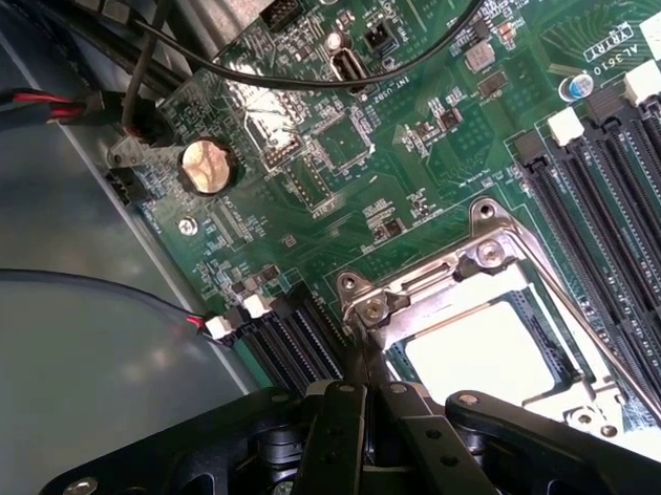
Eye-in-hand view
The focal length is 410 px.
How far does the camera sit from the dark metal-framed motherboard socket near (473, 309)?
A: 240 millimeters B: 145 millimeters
B
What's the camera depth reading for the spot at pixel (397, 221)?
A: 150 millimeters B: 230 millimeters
A
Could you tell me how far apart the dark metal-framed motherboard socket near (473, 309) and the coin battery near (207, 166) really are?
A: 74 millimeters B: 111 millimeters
B
